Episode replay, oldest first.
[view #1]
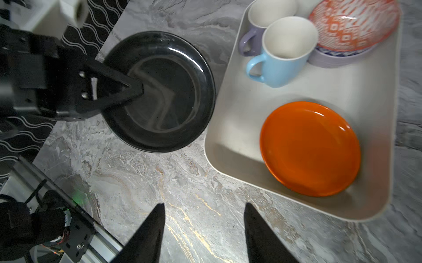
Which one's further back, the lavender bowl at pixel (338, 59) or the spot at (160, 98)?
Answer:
The lavender bowl at pixel (338, 59).
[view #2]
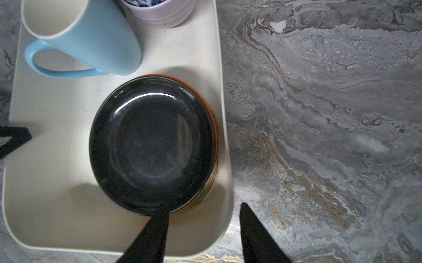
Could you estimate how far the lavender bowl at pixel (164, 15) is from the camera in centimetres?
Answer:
17.2 centimetres.
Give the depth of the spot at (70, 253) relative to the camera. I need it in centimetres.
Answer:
22.8 centimetres.
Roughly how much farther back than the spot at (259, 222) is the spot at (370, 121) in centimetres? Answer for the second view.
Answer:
10.0 centimetres.
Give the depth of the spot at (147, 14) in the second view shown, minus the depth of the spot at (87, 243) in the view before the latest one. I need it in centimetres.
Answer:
-17.1 centimetres.
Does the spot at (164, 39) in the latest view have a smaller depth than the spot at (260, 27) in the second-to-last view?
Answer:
Yes.
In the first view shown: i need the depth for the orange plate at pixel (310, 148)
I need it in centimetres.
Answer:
26.3 centimetres.
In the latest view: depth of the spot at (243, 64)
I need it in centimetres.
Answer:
21.1 centimetres.
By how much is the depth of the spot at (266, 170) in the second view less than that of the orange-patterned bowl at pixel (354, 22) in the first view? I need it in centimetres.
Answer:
7.6 centimetres.
